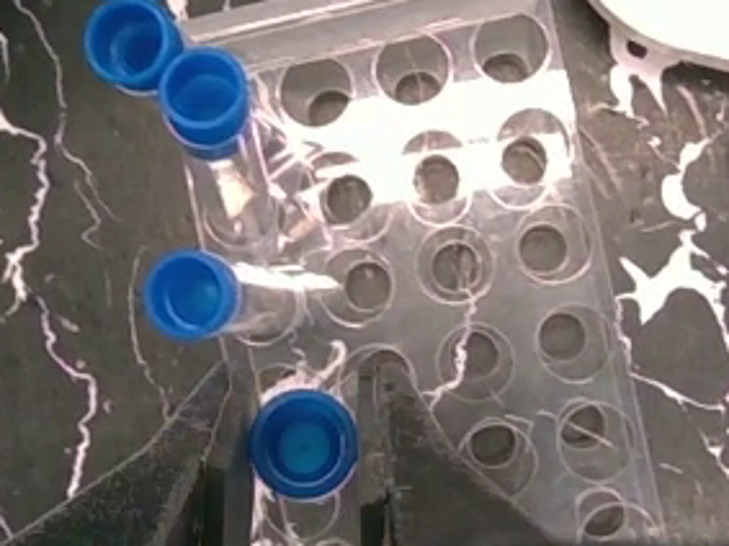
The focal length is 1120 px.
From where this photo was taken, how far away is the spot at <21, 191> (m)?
0.25 metres
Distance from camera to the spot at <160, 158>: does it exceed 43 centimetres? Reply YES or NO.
NO
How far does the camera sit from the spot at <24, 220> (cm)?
25 centimetres
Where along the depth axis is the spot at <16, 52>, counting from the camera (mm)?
253 millimetres
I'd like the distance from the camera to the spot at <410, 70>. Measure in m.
0.22 metres
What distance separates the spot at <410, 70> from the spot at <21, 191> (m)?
0.09 metres
